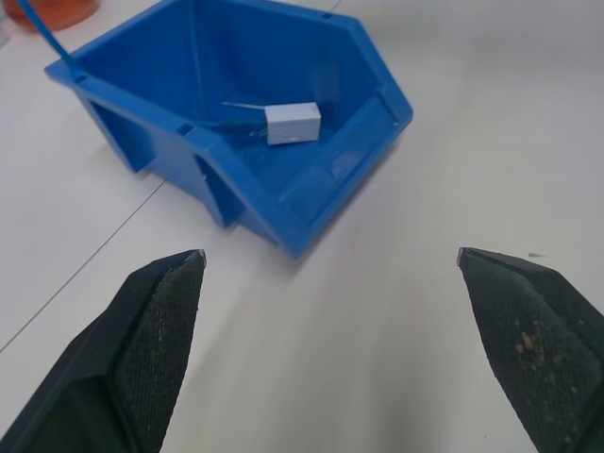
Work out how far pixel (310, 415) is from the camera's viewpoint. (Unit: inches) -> 6.7 inches
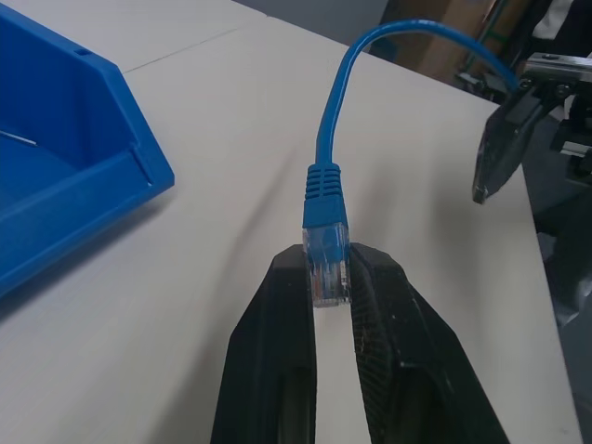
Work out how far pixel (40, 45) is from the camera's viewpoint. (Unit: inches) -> 7.4 inches
